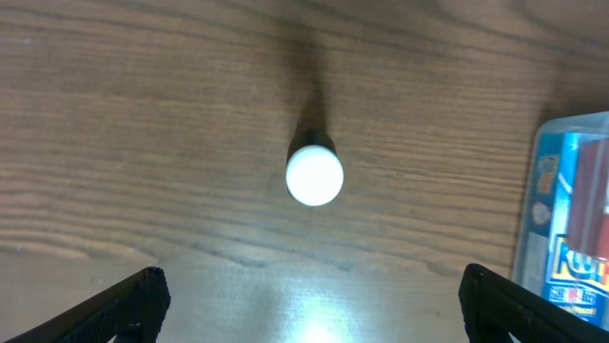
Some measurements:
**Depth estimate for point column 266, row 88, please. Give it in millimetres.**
266 millimetres

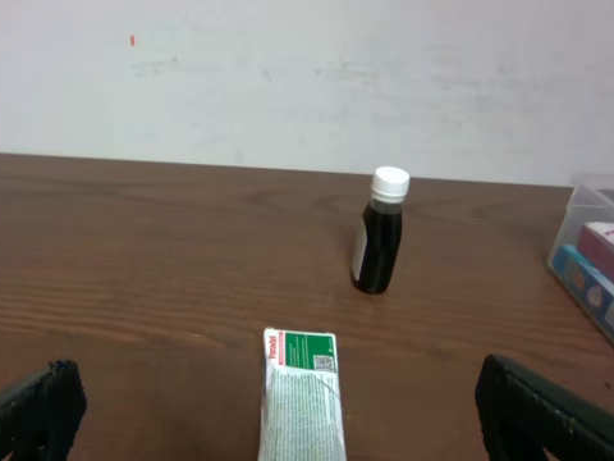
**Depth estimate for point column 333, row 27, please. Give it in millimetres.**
527 millimetres

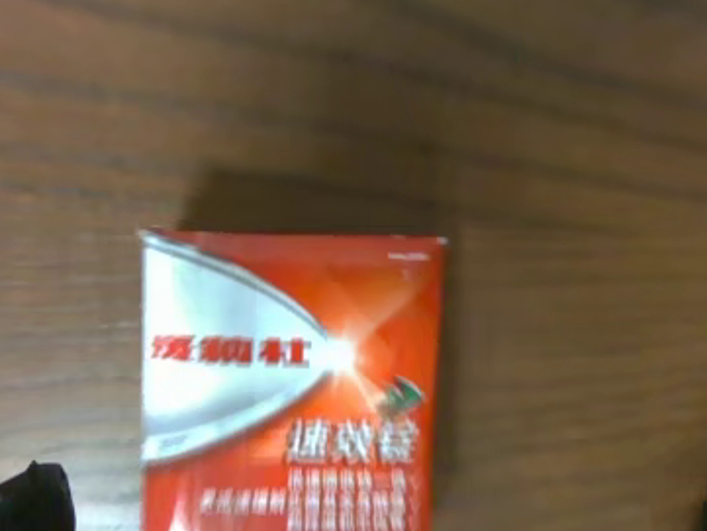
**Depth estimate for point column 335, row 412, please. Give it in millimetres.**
142 millimetres

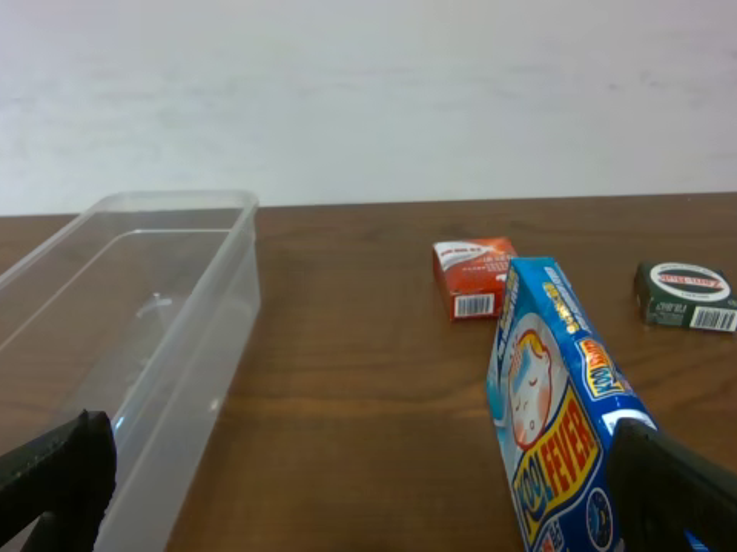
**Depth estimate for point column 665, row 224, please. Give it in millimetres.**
545 millimetres

